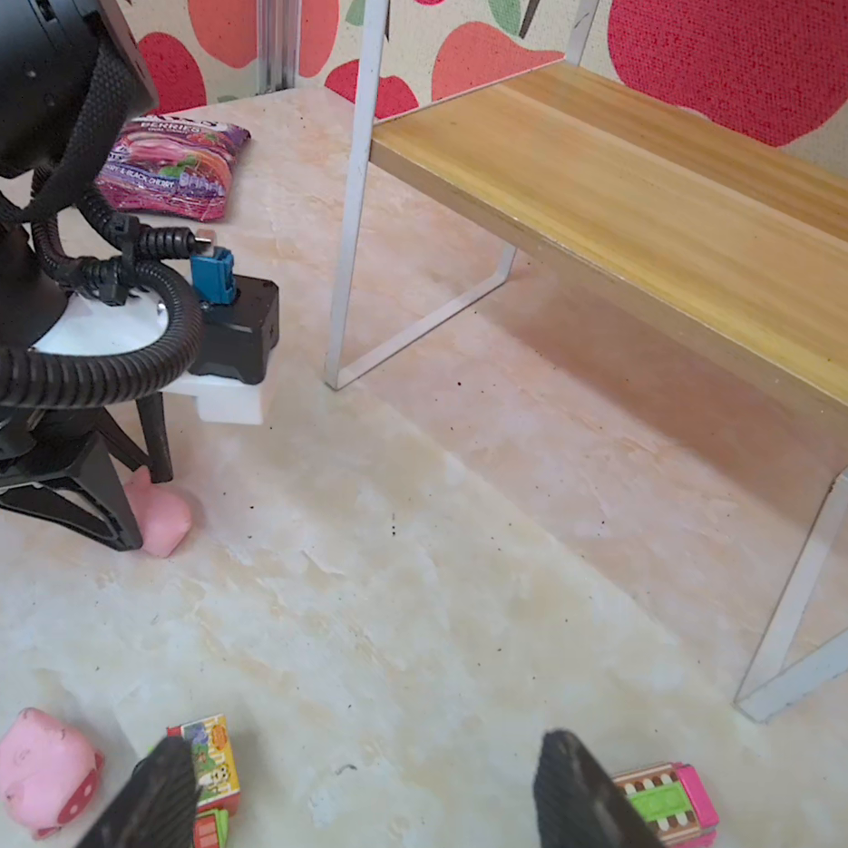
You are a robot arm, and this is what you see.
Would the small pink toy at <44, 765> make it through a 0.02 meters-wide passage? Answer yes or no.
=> No.
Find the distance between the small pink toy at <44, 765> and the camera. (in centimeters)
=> Looks like 22.2 centimeters.
